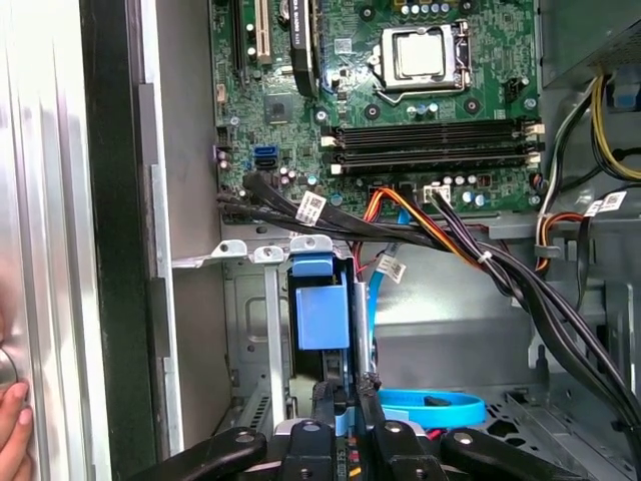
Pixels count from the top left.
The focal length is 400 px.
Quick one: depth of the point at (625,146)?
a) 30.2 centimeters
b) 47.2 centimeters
a
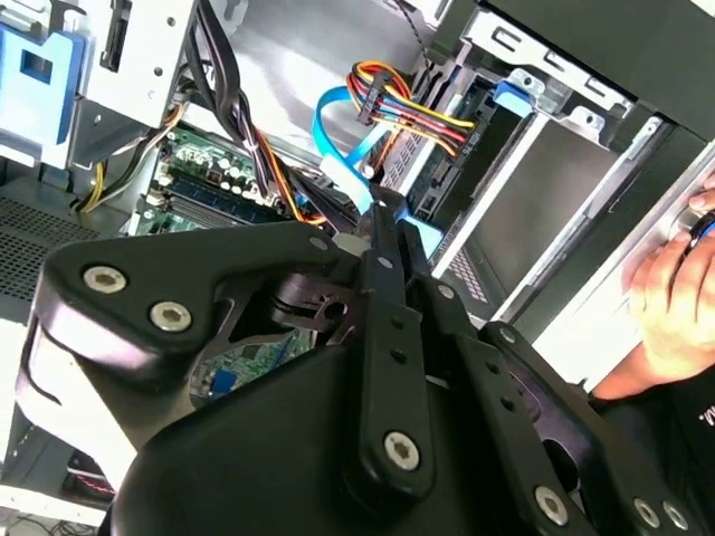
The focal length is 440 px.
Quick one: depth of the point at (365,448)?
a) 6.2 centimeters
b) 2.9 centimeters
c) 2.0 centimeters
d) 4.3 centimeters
a
